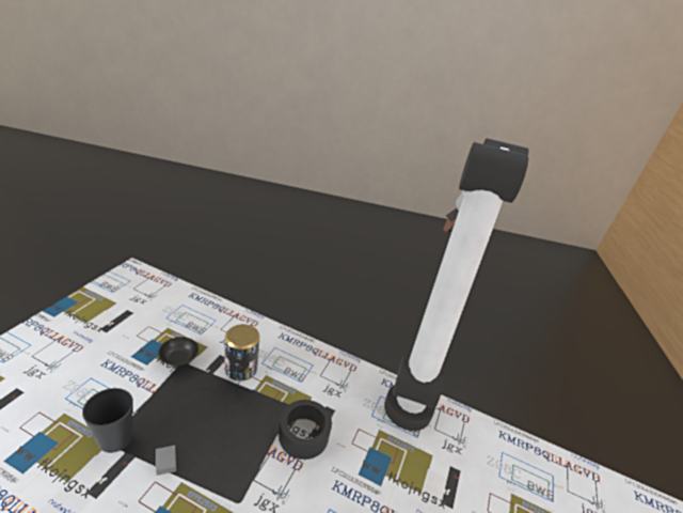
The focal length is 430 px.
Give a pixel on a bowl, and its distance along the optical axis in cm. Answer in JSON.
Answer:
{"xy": [178, 351], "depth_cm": 99.3}

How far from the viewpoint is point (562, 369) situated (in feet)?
8.01

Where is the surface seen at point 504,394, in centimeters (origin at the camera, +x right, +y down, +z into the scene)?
(83.4, 70.9, 221.4)

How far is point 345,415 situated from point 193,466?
0.32 meters

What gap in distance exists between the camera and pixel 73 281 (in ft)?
7.84

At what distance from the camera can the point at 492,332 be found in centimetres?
260.3

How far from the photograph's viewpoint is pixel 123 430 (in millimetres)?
757

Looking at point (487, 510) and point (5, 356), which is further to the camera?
point (5, 356)

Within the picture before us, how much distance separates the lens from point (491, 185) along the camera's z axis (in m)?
0.70

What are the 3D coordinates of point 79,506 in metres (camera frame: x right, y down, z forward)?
(-0.428, 0.407, 0.706)

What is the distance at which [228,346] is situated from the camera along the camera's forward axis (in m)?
0.90

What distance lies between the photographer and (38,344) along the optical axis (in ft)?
3.12

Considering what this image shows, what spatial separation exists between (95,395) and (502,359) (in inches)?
84.95

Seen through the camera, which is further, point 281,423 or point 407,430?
point 407,430

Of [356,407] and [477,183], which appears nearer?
[477,183]

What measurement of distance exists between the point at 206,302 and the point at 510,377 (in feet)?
5.93

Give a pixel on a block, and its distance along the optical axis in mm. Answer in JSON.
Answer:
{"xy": [165, 460], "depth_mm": 770}

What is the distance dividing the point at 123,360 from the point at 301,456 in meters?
0.45

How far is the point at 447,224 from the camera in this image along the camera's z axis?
1.17 meters

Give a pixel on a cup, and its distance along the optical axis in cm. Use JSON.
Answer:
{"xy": [108, 413], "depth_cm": 80.0}
